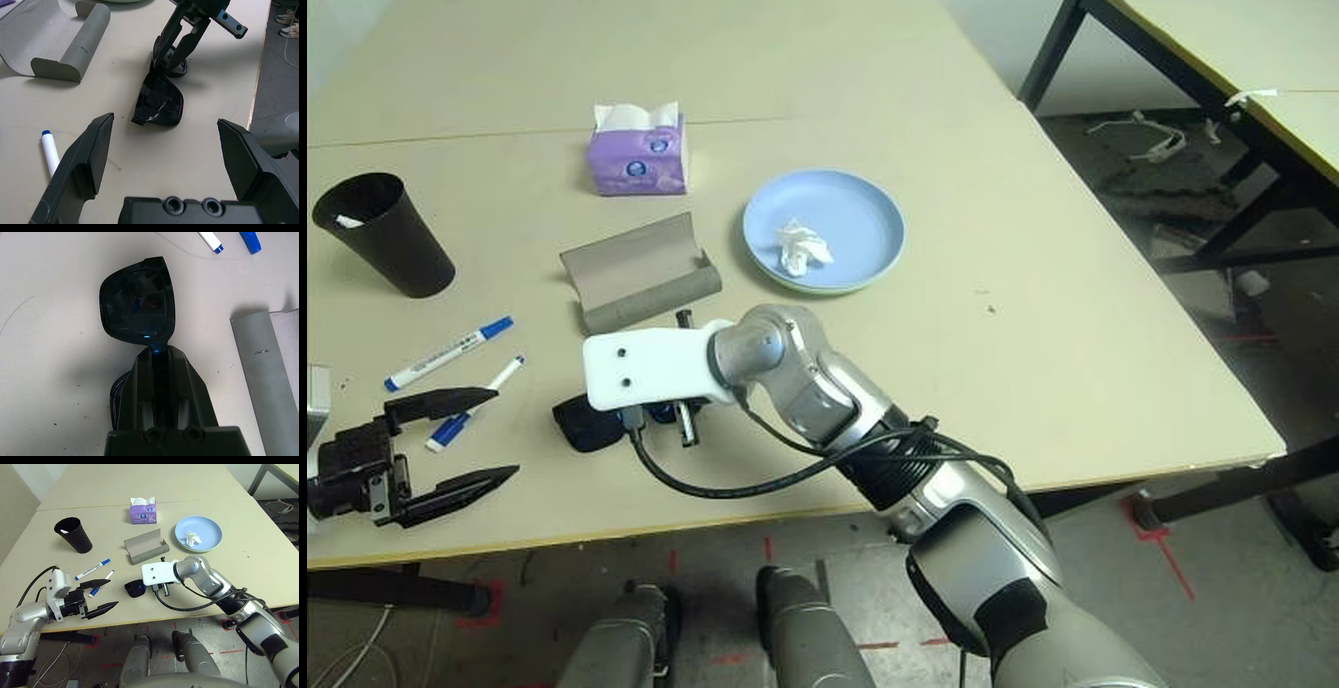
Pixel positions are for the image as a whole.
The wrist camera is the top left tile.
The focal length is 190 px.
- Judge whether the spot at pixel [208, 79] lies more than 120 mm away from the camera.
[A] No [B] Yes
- [B]
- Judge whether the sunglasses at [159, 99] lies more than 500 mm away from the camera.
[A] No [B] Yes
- [A]
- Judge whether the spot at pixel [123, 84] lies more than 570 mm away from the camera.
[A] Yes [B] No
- [B]
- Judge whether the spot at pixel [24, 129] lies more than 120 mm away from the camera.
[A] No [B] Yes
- [B]
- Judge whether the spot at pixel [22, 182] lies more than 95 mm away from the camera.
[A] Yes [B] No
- [A]
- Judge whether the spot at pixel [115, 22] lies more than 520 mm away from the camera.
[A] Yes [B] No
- [B]
